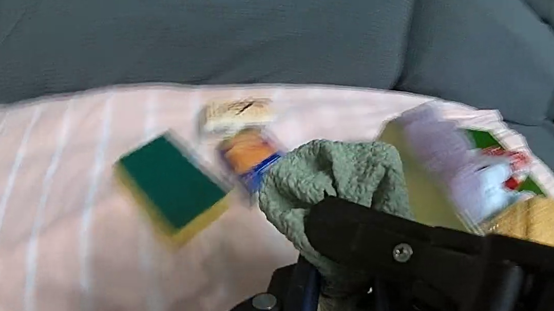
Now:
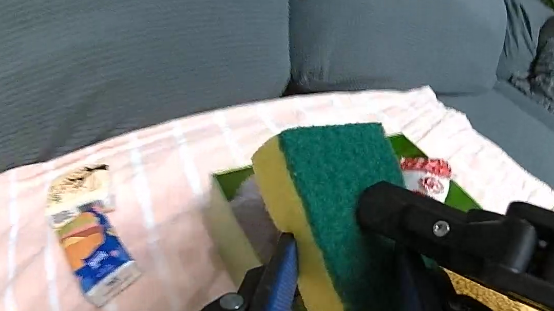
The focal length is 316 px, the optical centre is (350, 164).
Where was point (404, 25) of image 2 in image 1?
[486, 55]
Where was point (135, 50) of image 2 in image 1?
[301, 20]
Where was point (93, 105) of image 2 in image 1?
[254, 53]
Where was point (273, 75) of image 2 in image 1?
[388, 71]
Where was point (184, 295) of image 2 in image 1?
hidden
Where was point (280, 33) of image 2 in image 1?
[399, 39]
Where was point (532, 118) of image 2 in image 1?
out of view
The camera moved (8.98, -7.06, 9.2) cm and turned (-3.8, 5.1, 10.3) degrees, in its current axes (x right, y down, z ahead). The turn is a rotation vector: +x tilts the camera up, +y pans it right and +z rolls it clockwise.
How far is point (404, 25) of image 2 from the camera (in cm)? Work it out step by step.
In image 1: (486, 55)
Lens distortion: too large to triangulate
Estimated depth ≈ 50.4 cm
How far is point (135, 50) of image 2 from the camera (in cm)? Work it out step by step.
In image 1: (301, 20)
Lens distortion: too large to triangulate
Estimated depth ≈ 24.4 cm
